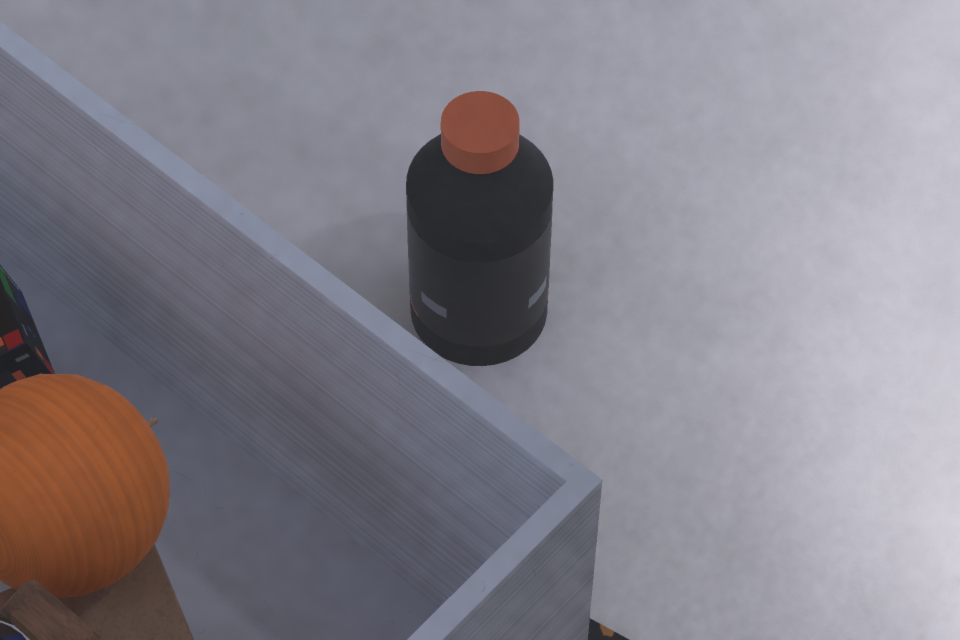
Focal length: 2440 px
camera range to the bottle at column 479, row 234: 941 mm
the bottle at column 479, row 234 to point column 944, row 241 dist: 229 mm
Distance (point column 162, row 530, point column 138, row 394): 65 mm
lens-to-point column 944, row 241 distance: 1052 mm
